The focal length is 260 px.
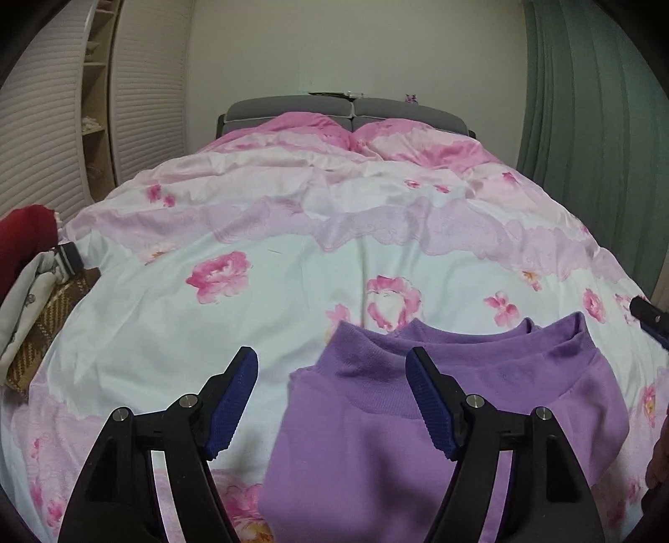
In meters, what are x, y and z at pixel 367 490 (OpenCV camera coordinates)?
(0.022, 0.126, 0.118)

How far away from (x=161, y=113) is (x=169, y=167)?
1412mm

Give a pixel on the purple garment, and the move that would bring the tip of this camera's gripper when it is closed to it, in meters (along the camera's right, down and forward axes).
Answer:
(376, 439), offset (0.031, 0.069, 0.016)

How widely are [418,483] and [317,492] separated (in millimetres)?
63

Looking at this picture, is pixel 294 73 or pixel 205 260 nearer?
pixel 205 260

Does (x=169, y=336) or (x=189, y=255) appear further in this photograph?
(x=189, y=255)

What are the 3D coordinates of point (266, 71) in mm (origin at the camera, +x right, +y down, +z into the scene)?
(-500, -1655, 1443)

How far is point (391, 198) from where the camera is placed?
1.348 feet

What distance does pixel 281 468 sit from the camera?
128 mm

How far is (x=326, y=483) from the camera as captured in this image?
0.12 meters

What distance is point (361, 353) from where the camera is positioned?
0.610ft

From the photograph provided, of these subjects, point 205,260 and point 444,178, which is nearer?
point 205,260

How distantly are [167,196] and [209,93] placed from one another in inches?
73.35

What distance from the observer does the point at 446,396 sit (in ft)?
0.24

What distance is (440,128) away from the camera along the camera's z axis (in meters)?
1.45

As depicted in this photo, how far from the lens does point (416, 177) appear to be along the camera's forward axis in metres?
0.51

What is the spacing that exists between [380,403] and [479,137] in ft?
7.67

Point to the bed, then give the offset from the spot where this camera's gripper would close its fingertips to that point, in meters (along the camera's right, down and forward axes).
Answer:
[293, 259], offset (-0.041, -0.061, 0.149)

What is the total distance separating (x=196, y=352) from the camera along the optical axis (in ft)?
0.64
